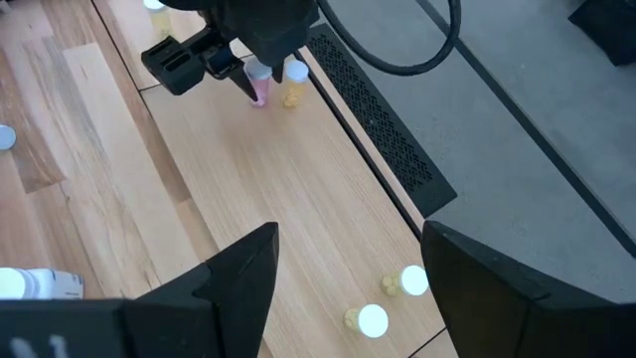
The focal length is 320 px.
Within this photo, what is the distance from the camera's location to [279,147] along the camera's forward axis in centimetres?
39.1

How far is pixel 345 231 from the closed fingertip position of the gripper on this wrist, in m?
0.259

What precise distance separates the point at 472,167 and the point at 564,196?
19.45 inches

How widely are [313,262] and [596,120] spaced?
2.177 m

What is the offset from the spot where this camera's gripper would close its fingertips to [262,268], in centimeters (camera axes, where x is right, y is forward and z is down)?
(-2.6, -2.3, 0.5)

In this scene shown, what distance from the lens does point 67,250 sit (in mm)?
344

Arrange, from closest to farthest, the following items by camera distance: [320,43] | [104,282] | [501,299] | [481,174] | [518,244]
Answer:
[501,299], [104,282], [320,43], [518,244], [481,174]

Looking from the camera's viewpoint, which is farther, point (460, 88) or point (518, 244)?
point (460, 88)

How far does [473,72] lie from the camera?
1.774 metres

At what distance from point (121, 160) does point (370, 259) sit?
320mm

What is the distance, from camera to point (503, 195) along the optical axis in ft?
4.923

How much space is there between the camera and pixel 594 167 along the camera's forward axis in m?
1.664

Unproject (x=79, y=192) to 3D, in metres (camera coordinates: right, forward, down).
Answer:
(-0.279, 0.368, 0.013)

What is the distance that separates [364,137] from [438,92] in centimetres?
138.9

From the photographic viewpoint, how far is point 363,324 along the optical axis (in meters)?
0.270

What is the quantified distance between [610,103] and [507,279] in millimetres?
2497

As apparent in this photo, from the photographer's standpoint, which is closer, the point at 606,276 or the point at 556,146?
the point at 606,276

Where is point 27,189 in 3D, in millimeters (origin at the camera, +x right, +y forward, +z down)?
(-331, 358, 9)

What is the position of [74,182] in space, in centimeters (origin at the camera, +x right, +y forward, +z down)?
(-28.8, 37.0, 0.2)

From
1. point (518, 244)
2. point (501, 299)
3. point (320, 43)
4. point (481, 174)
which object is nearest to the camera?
point (501, 299)

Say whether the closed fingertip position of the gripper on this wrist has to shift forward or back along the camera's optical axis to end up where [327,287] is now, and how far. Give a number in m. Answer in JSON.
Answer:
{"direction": "forward", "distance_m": 0.229}

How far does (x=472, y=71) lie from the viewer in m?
1.776

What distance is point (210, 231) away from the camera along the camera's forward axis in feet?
1.117

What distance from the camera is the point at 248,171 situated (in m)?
0.372

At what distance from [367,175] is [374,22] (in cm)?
166.3

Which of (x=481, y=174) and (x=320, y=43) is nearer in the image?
(x=320, y=43)

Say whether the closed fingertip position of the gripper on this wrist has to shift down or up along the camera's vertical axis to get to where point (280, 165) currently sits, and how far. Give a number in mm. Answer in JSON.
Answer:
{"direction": "up", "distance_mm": 37}
